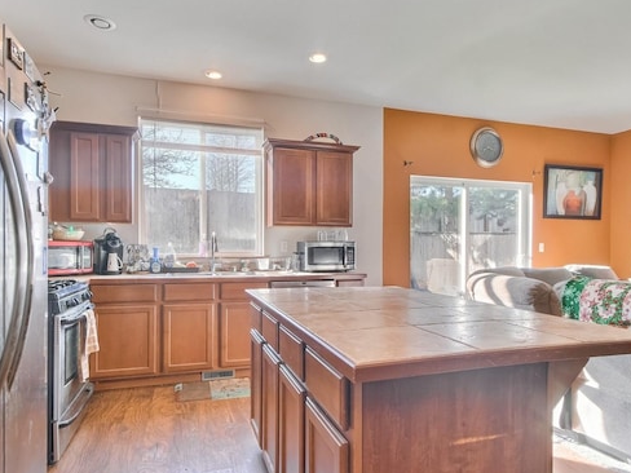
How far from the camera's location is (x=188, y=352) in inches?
135

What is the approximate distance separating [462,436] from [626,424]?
1.65m

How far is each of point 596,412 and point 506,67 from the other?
120 inches

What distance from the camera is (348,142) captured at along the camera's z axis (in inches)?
185

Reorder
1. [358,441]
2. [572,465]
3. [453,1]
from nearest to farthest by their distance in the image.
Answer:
[358,441]
[572,465]
[453,1]

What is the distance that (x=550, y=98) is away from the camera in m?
4.52

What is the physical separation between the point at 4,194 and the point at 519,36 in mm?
3596

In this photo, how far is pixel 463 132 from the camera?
205 inches

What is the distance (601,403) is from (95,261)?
13.1ft

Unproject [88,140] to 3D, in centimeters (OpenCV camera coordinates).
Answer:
(-204, -86, 358)

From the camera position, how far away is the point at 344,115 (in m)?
4.69

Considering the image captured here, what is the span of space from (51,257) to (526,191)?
5659mm

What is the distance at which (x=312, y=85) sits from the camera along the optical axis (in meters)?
4.18

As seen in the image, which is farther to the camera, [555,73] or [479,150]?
[479,150]

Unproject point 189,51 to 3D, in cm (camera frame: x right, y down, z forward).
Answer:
(-108, -159, 344)

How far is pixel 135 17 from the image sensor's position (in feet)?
9.62

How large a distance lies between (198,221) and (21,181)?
3.04 metres

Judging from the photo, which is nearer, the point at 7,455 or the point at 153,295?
the point at 7,455

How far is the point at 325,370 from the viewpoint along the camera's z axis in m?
1.13

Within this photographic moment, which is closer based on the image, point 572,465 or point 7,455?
point 7,455

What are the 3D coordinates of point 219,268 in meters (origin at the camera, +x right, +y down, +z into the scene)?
(-1.02, 0.34, 4.15)

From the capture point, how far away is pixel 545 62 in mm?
3666

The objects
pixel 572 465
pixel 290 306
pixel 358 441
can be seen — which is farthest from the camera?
pixel 572 465
